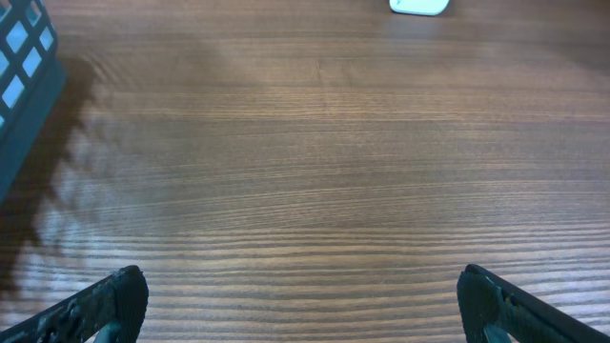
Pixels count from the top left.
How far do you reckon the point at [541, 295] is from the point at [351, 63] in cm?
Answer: 29.9 centimetres.
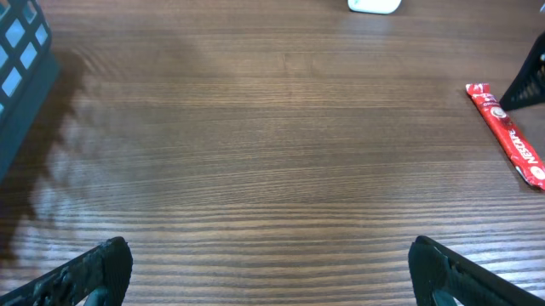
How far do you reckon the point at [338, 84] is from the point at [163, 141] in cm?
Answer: 22.0 centimetres.
